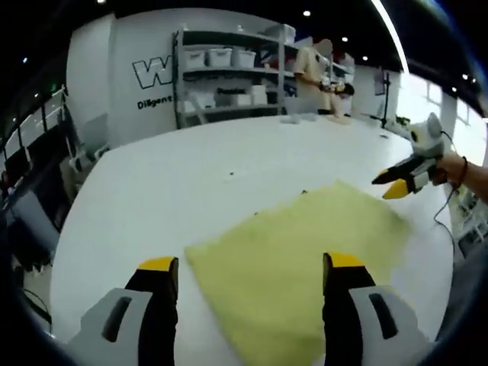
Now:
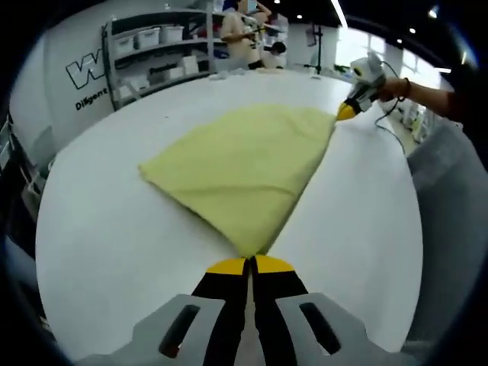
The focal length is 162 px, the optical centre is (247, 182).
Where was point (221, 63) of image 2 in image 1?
[291, 103]
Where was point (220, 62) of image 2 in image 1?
[291, 102]
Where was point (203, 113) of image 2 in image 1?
[274, 183]
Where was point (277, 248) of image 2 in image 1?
out of view
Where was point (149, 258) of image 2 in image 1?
[189, 363]
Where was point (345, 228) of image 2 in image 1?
out of view
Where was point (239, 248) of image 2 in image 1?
out of view
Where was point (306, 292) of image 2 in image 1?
on the gripper
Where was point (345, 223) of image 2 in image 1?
out of view
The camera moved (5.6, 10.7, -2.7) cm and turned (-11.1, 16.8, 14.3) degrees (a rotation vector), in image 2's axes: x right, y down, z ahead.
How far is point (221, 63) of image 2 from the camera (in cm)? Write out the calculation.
Same point in image 1: (291, 103)
Lens distortion: too large to triangulate
Depth by eye: about 111.7 cm
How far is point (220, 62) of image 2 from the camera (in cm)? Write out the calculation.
Same point in image 1: (291, 102)
Lens distortion: too large to triangulate
Depth by eye: about 111.2 cm
